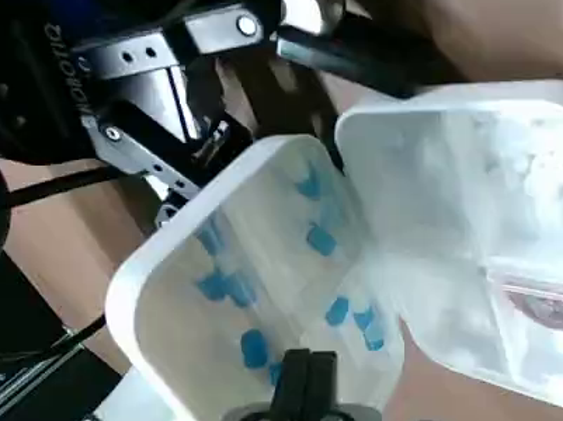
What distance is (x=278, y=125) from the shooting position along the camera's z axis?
216 millimetres

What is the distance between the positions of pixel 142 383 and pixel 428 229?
70.9 centimetres

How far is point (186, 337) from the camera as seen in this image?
0.146m

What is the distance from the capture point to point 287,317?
165mm

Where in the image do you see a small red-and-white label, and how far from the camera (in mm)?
(542, 301), 151 mm

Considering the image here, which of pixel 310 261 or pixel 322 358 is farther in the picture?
pixel 310 261

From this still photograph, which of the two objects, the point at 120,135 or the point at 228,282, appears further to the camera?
the point at 120,135

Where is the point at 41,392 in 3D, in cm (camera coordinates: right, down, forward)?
(-53.3, 40.7, 130.5)

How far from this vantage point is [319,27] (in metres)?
0.137

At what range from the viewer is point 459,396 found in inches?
9.86

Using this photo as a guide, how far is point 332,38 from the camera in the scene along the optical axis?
13.9cm

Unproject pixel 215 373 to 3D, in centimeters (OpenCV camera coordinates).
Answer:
(-1.7, 4.4, 15.1)

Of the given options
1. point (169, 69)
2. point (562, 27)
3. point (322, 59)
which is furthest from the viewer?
point (169, 69)

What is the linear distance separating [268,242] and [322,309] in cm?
3.0

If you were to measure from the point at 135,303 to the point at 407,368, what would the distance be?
17.3 centimetres

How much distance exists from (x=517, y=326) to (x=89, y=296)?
0.749m

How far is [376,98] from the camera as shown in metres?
0.148

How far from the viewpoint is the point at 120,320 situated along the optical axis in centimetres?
13.8
